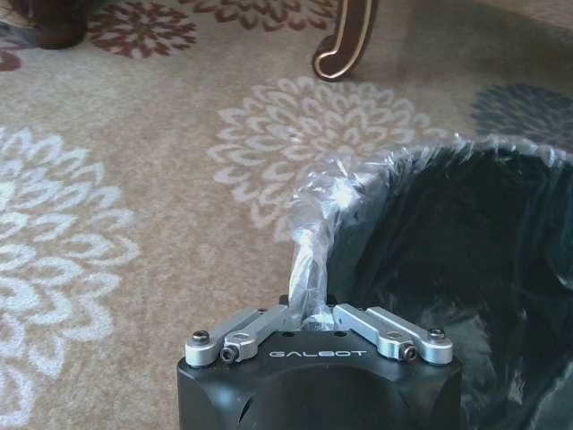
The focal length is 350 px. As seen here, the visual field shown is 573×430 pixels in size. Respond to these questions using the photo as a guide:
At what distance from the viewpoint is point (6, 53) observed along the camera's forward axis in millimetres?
636

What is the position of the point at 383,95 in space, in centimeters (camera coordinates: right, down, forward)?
(19.7, -26.1, 73.4)

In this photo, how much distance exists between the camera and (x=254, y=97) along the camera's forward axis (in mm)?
670

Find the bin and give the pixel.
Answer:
(448, 260)

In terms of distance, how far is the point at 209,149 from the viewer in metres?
0.578

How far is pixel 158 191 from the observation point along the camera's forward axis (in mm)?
515

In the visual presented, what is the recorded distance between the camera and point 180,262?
0.457 meters

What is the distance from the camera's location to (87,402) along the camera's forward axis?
35.6 centimetres

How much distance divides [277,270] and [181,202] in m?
0.172

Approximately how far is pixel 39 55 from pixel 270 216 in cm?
54.4

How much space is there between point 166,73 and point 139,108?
0.115 meters

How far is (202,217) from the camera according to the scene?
50.1 centimetres

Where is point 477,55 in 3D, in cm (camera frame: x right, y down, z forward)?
(48.2, -42.1, 89.4)

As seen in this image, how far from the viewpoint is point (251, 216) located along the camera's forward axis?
0.514 metres

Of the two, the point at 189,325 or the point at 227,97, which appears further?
the point at 227,97

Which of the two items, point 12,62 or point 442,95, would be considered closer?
point 12,62

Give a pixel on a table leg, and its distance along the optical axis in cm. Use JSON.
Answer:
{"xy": [345, 44], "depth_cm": 67.2}

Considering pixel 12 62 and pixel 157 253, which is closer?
pixel 157 253

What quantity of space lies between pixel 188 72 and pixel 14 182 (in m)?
0.360
